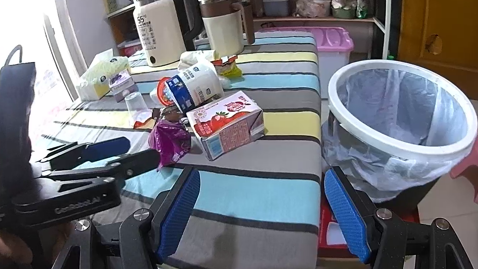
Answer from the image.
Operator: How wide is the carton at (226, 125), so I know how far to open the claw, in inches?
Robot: 2.8in
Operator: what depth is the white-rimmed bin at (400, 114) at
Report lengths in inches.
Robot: 14.8in
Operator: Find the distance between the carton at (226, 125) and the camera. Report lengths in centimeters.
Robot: 21.5cm
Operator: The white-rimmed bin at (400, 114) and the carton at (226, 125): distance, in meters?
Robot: 0.355m
